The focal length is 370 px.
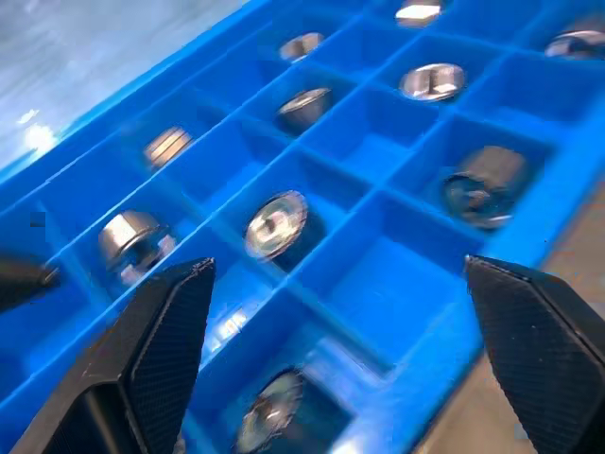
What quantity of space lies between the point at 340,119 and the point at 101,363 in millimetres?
172

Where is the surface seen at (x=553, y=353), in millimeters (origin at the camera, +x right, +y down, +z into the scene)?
(49, 24, 70)

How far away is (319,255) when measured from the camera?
15.6 centimetres

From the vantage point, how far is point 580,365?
6.4cm

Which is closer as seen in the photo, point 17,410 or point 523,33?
point 17,410

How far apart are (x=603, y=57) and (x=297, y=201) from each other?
16.9cm

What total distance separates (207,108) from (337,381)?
17.6 cm

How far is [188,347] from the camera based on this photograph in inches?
3.25

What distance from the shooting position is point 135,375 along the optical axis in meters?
0.062

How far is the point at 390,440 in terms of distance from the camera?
0.093 meters

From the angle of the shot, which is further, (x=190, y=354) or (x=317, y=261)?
(x=317, y=261)

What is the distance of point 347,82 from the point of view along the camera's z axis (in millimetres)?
218

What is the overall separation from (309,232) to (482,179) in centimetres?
7.9

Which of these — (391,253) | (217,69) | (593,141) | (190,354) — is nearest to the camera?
(190,354)

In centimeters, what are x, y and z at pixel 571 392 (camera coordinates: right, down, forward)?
(4.9, 3.0, 6.6)

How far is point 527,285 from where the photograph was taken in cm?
7.6

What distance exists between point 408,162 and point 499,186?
0.039m

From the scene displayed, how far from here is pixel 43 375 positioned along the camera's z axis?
0.471 feet

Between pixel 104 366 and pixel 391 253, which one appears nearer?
pixel 104 366

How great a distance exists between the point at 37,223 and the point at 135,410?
176mm

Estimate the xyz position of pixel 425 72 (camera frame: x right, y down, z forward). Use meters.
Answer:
(0.074, -0.088, 0.211)

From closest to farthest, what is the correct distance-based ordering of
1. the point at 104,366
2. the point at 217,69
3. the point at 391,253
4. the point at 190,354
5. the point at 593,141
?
the point at 104,366
the point at 190,354
the point at 593,141
the point at 391,253
the point at 217,69

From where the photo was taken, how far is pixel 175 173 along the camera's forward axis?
20.1 centimetres
